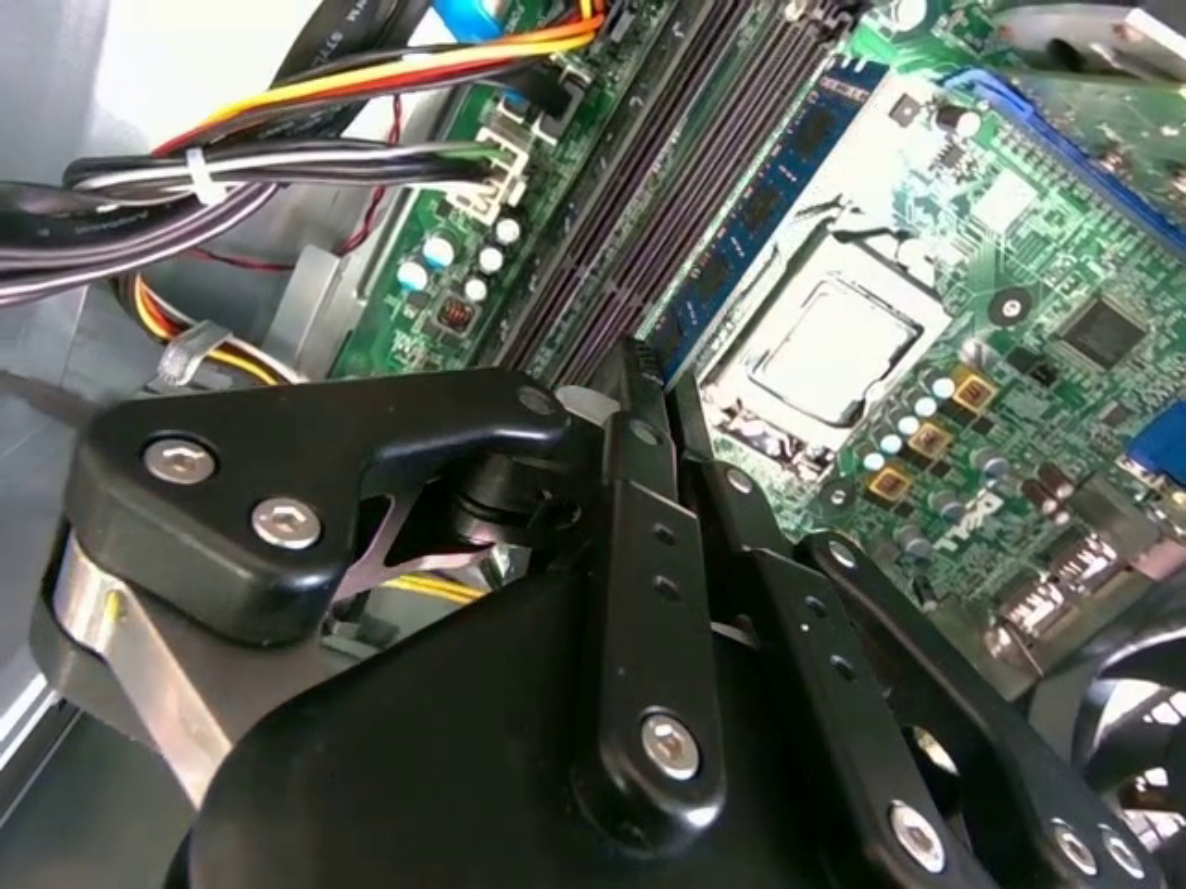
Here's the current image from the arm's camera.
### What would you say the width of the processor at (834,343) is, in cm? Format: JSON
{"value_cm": 3.7}

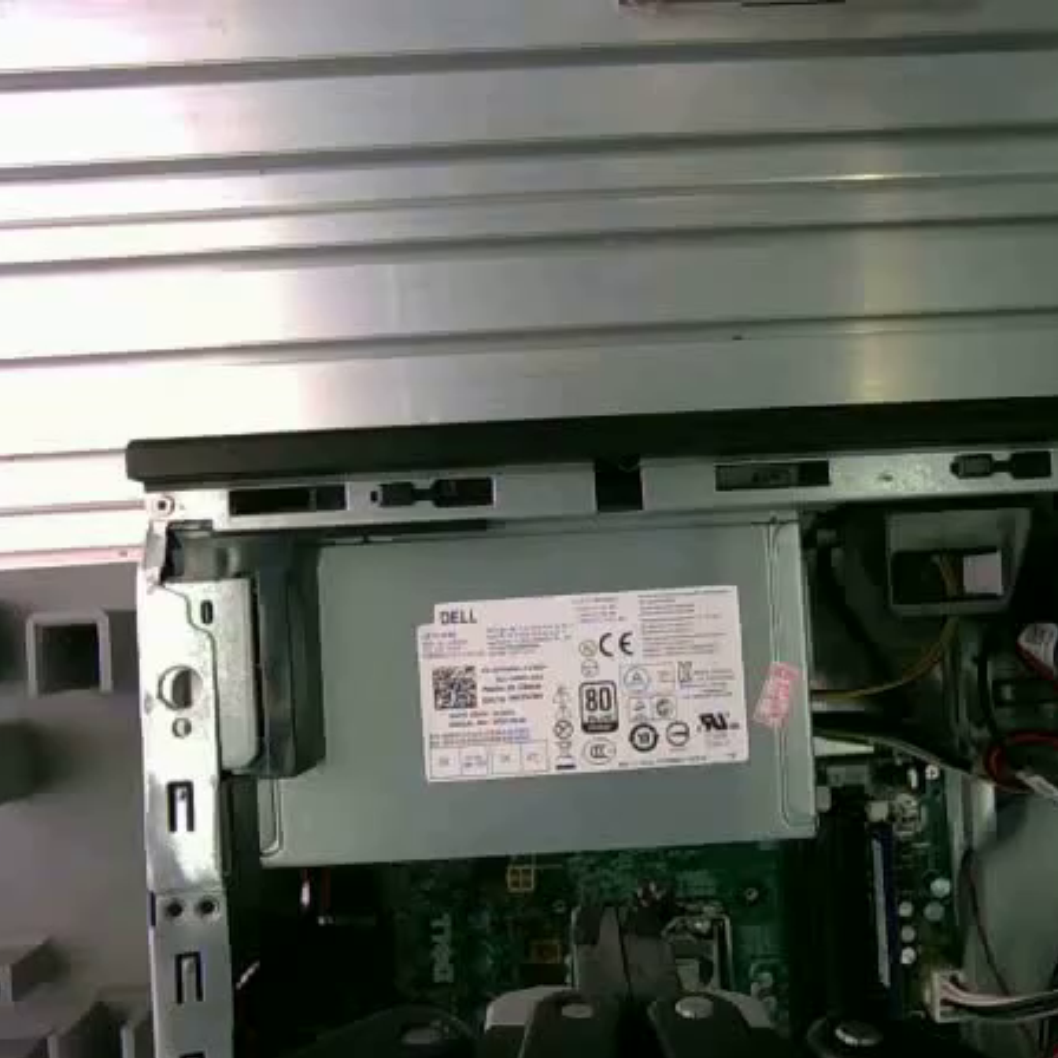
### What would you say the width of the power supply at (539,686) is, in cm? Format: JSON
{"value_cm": 7.6}

